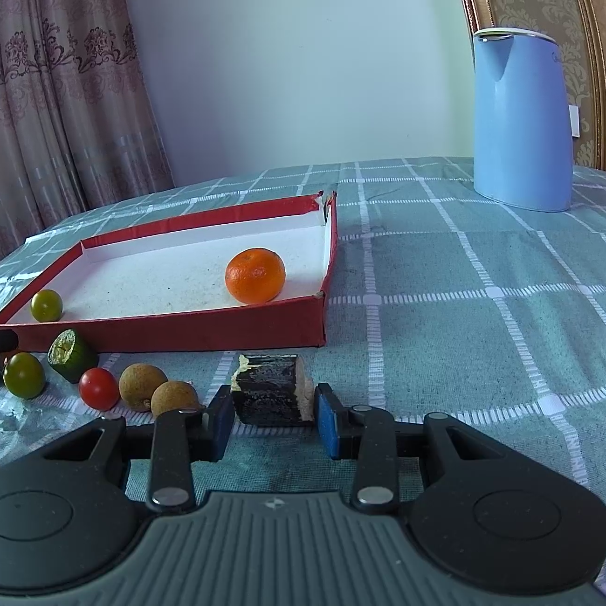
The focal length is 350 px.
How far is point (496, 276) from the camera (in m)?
0.226
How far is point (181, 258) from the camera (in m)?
0.352
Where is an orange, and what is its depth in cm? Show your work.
Location: (255, 275)
Opposite edges: (224, 276), (285, 276)
Apparent size = 285 - 224 = 61 px
Physical size ~ 4.3 cm
Depth = focal length * physical size / apparent size = 350 * 4.3 / 61 = 24.7 cm
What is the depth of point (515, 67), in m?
0.248
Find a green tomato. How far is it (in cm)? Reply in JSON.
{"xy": [24, 375], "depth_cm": 20.0}
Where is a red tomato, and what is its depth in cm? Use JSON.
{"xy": [99, 388], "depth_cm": 18.4}
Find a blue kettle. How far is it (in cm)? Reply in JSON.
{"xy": [520, 117], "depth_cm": 28.2}
